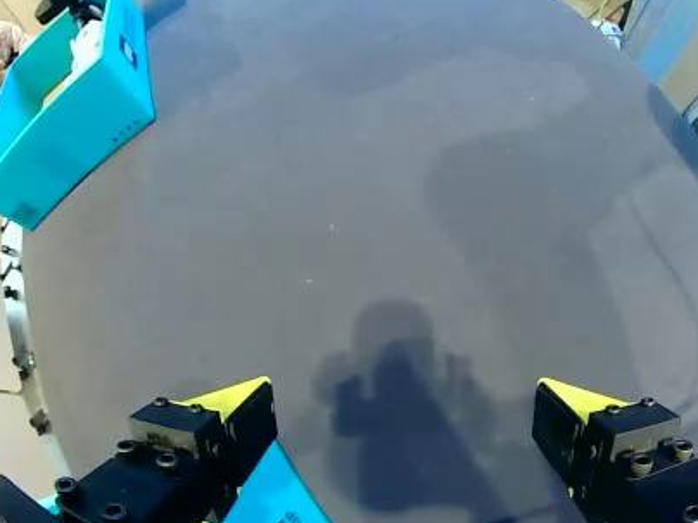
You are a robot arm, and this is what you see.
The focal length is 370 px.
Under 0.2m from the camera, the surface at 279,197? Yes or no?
no
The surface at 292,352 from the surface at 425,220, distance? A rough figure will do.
0.17m
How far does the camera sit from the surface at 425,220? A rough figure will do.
0.34m
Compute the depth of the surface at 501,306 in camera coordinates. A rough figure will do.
0.30m
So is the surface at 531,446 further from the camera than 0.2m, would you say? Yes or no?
yes
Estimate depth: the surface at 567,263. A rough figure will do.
0.30m
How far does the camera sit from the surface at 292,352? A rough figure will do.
0.32m
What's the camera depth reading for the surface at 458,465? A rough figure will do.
0.27m
